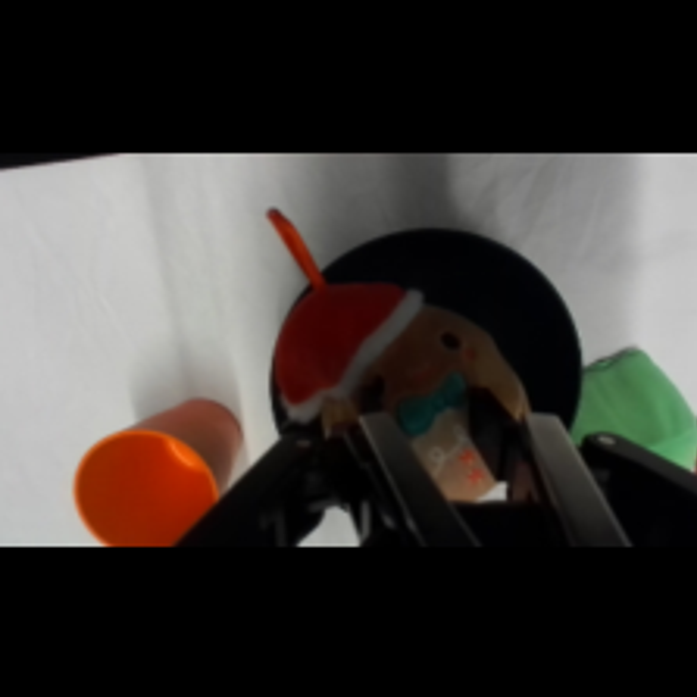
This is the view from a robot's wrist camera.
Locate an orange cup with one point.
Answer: 148,486
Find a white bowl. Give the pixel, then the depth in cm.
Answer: not found
